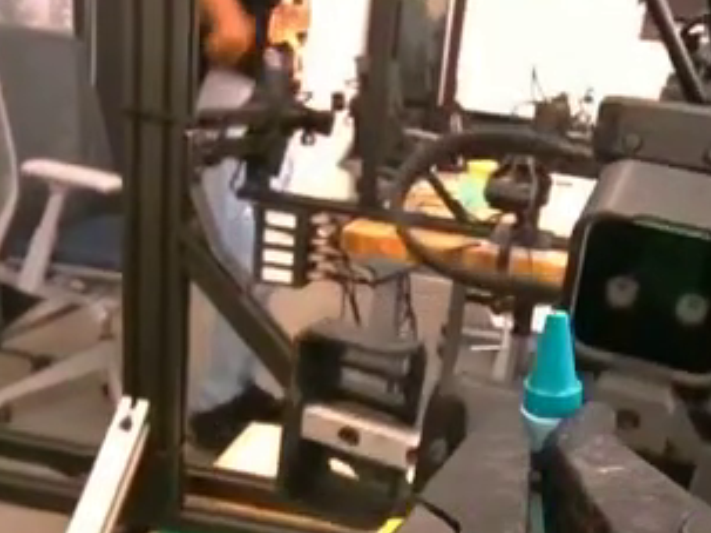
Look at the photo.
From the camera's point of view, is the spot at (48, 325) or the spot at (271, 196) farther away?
The spot at (48, 325)
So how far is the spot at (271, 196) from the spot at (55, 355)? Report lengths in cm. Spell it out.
One hundred forty centimetres
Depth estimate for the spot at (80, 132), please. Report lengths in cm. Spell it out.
Two hundred forty-nine centimetres
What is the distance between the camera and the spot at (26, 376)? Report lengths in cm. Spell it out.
Two hundred sixty-four centimetres
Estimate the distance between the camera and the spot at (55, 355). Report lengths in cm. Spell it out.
Two hundred eighty centimetres
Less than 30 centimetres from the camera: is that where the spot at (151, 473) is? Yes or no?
No
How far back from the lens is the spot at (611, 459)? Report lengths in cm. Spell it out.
Eight centimetres
